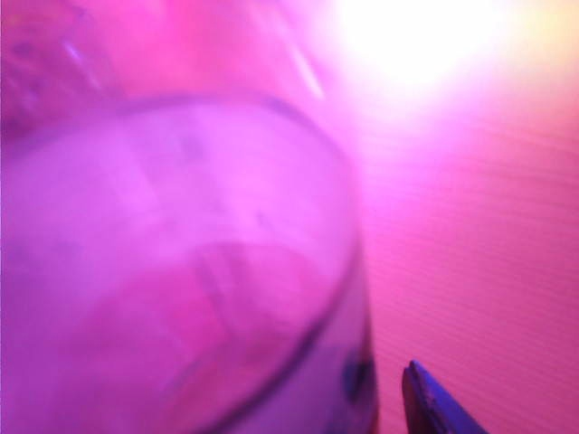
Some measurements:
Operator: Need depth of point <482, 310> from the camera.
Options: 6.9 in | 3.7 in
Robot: 6.9 in
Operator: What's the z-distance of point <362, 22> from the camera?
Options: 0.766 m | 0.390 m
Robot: 0.390 m
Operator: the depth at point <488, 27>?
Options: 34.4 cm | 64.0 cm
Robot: 34.4 cm
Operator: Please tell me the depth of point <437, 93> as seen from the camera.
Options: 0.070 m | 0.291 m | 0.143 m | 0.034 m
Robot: 0.291 m
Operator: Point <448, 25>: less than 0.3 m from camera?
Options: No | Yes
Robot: No
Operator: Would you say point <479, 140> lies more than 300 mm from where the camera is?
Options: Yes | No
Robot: No
